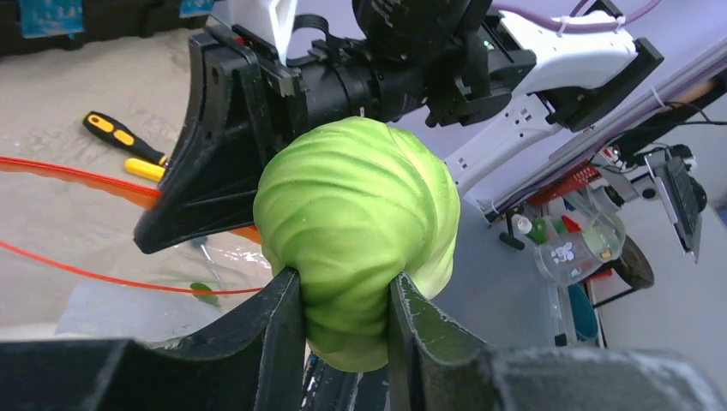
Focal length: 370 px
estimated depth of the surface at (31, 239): 37.4 cm
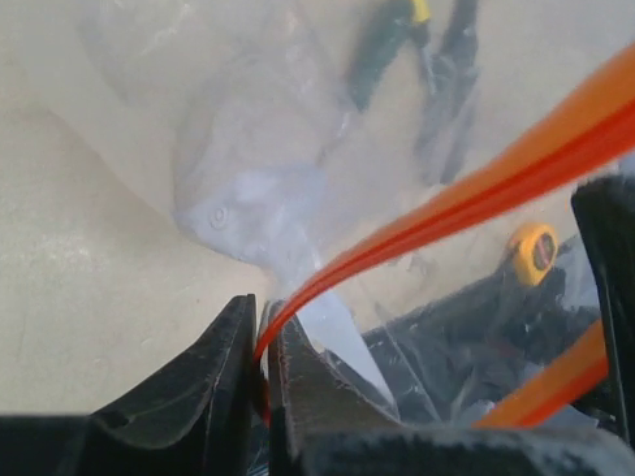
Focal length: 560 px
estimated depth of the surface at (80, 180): 30.3 cm
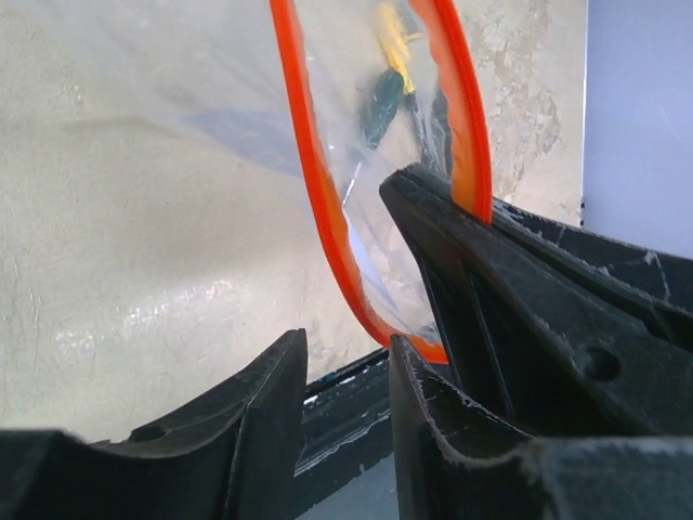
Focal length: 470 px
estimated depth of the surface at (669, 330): 9.7 cm
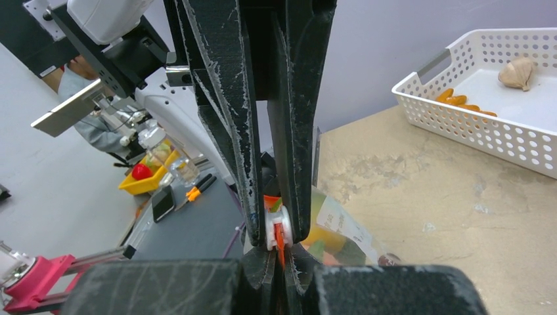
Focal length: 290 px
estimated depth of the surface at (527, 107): 45.1 cm
